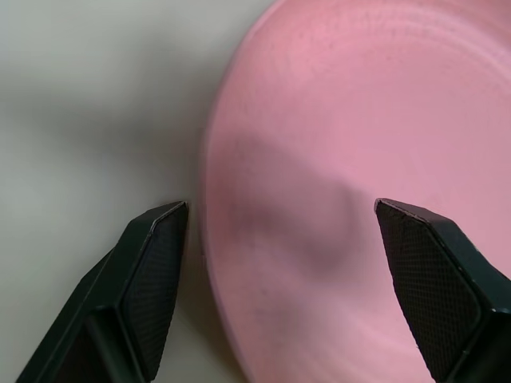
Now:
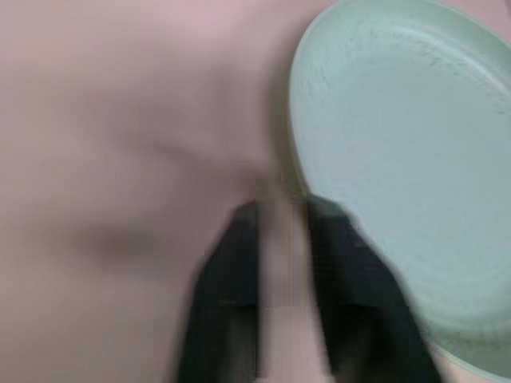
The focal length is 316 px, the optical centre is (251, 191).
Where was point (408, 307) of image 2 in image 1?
on the gripper
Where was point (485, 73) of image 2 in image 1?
out of view
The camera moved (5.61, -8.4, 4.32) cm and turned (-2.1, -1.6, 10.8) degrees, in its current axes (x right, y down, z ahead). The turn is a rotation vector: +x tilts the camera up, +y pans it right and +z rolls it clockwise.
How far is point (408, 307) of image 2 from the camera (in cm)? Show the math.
In image 1: it moves with the camera, so can't triangulate
Depth by eye ≈ 6.2 cm
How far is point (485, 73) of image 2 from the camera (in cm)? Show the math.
In image 1: out of view, so can't triangulate
Depth by eye ≈ 19.7 cm
